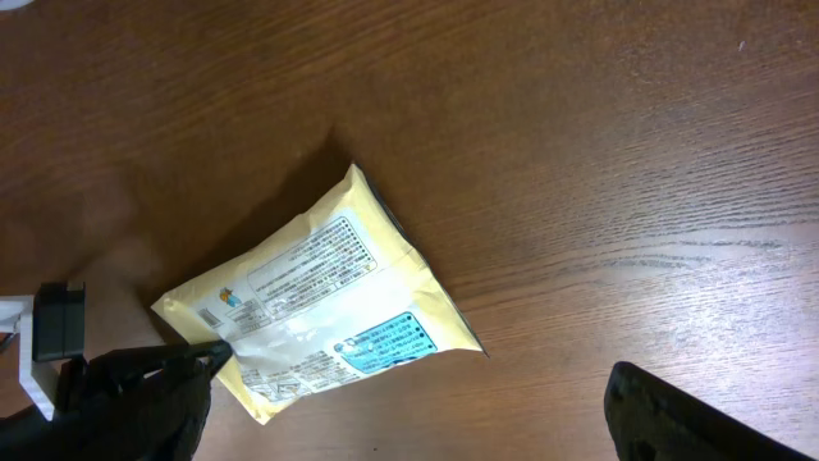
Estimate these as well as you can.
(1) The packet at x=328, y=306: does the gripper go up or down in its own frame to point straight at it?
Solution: The gripper should go down.
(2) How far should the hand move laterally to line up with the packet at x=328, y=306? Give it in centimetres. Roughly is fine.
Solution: Should be 5 centimetres left.
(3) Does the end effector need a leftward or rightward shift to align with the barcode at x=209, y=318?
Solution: Should be left.
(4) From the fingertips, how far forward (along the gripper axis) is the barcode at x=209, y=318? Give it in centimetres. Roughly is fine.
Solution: It's 18 centimetres.
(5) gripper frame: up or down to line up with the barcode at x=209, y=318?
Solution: Shift down.
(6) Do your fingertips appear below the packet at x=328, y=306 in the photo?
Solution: Yes.
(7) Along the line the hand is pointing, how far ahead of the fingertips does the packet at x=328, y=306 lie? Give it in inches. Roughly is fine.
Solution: About 6 inches.
